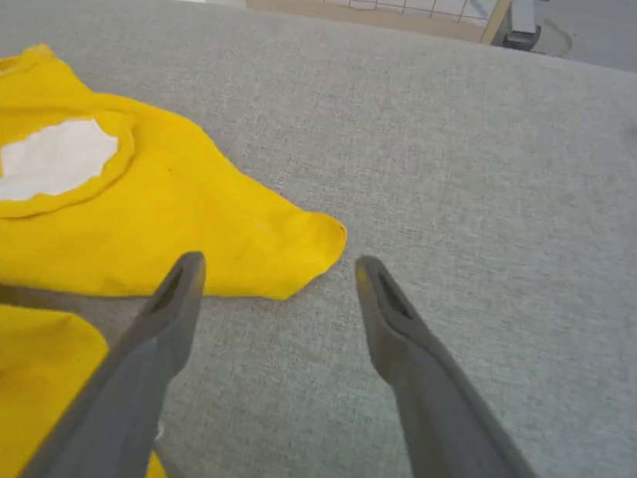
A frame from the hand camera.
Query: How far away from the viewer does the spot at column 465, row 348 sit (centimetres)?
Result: The depth of the spot at column 465, row 348 is 14.8 cm.
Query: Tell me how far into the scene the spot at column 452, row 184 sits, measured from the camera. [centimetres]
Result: The z-distance from the camera to the spot at column 452, row 184 is 18.3 cm.
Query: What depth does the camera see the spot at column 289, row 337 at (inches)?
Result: Along the camera's viewing axis, the spot at column 289, row 337 is 5.7 in out.
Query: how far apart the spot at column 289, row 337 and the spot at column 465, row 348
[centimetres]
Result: Measured in 3D, the distance from the spot at column 289, row 337 to the spot at column 465, row 348 is 6.4 cm.
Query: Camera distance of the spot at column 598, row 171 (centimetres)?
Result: The distance between the lens and the spot at column 598, row 171 is 19.4 cm.
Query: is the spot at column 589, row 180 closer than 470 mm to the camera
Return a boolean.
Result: true
